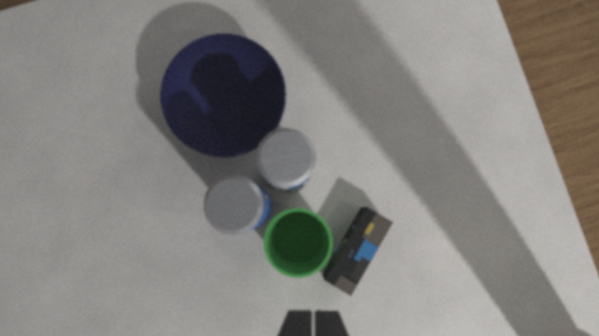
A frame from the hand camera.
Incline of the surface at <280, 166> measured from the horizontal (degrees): 0 degrees
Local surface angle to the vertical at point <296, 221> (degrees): 90 degrees
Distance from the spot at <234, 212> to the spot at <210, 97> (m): 0.20 meters
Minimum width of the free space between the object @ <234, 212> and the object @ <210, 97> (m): 0.03 meters
